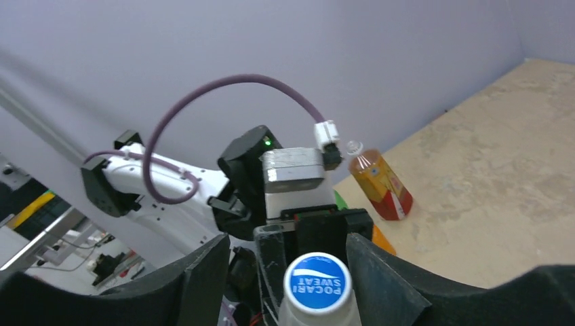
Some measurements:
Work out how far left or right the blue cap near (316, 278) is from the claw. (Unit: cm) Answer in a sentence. The horizontal offset in the image from the tool tip to the blue cap near (316, 278) is 1.2 centimeters to the right.
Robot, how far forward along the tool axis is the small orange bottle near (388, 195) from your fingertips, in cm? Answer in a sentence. Along where the gripper points, the separation between its tips and the small orange bottle near (388, 195) is 28.3 centimeters.
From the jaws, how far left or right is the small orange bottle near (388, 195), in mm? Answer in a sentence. The lateral shift required before the jaws line up with the small orange bottle near (388, 195) is 183 millimeters to the right.
